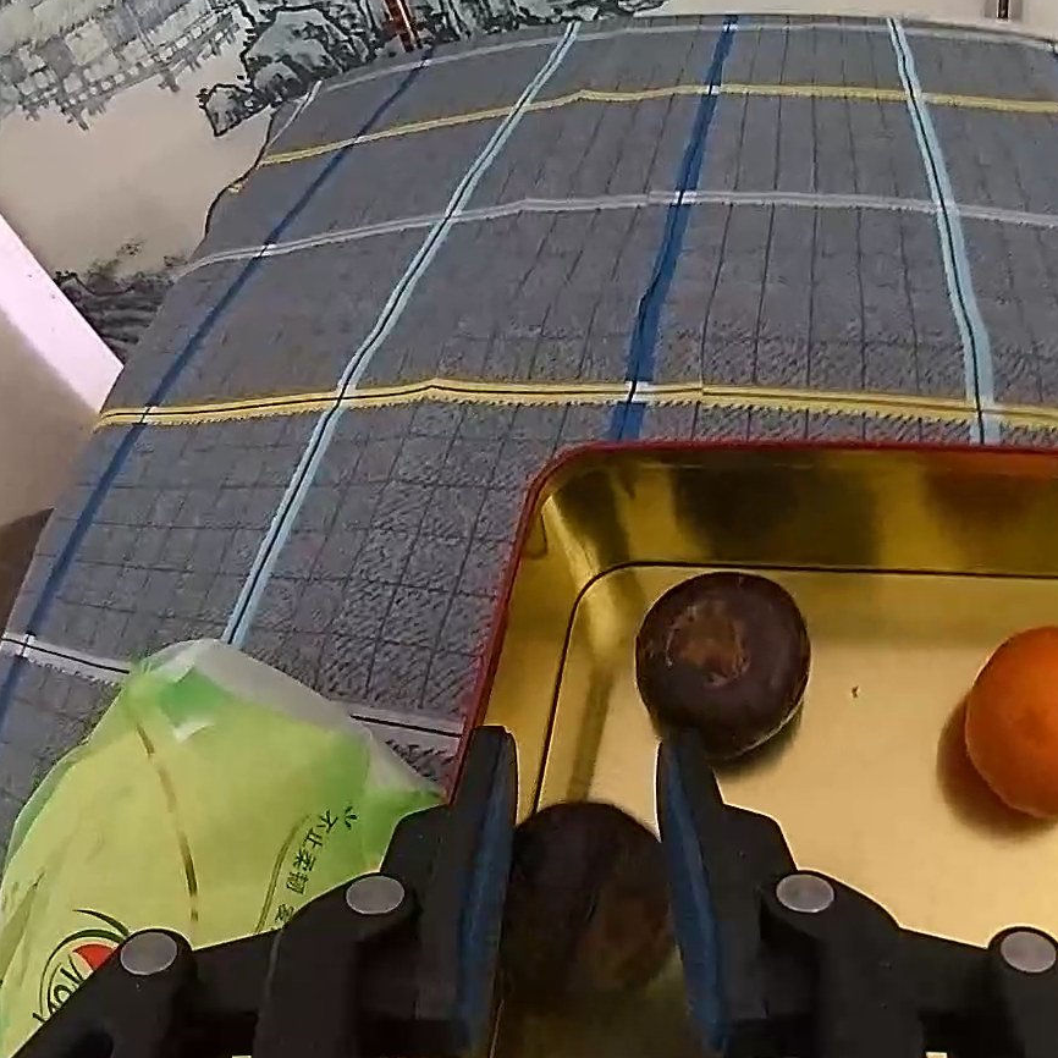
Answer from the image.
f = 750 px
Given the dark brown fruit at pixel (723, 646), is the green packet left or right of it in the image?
left
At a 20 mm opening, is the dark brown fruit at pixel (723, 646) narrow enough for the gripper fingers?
no
